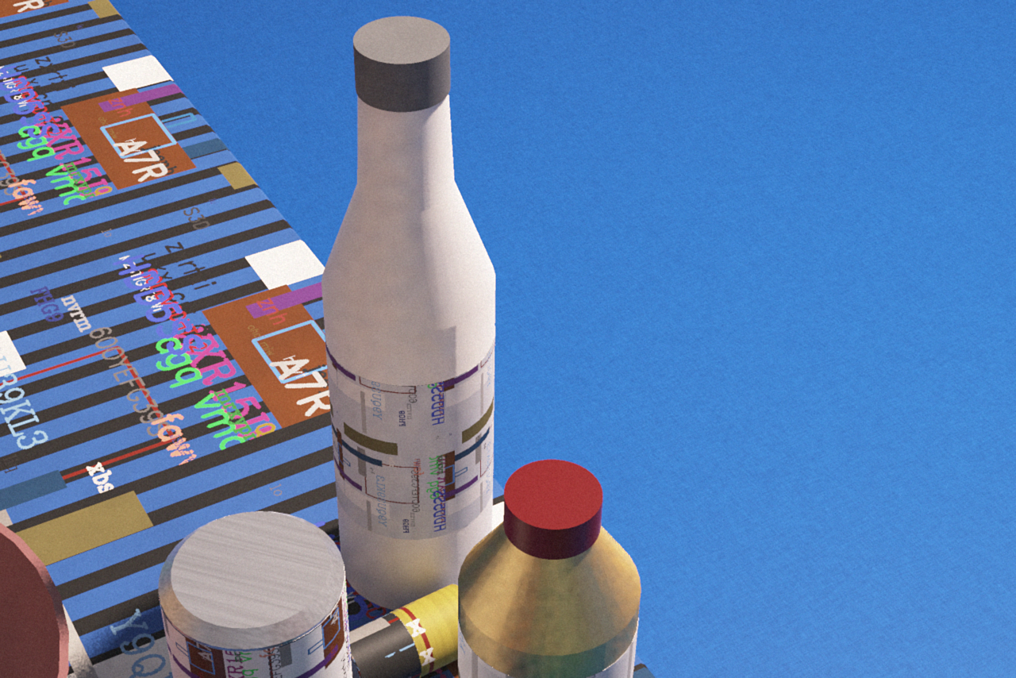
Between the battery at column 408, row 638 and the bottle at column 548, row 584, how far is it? 11.1 cm.
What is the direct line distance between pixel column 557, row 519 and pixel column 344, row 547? 16.7 cm.
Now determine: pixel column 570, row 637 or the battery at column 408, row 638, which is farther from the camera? The battery at column 408, row 638.
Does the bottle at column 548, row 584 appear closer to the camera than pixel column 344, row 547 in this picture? Yes.
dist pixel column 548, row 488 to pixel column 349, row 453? 11.7 cm.
